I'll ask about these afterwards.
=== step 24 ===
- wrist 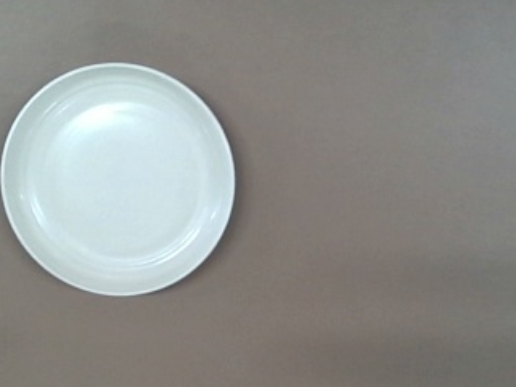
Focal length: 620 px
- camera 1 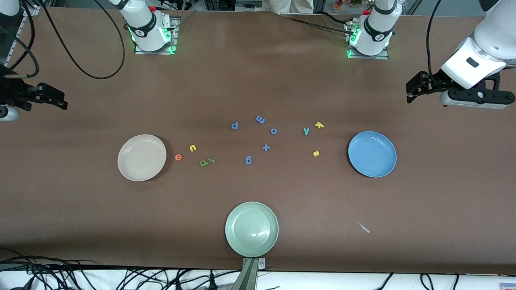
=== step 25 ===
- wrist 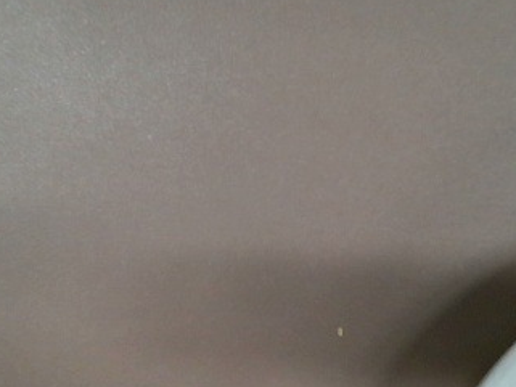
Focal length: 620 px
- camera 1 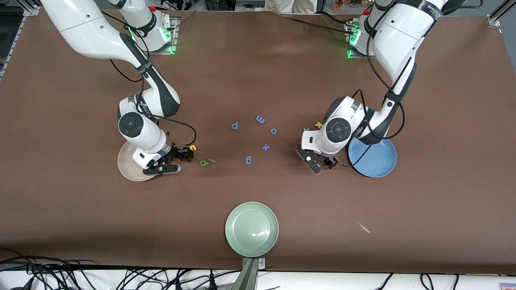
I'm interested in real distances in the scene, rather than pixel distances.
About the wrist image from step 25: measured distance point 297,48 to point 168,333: 8.8 cm
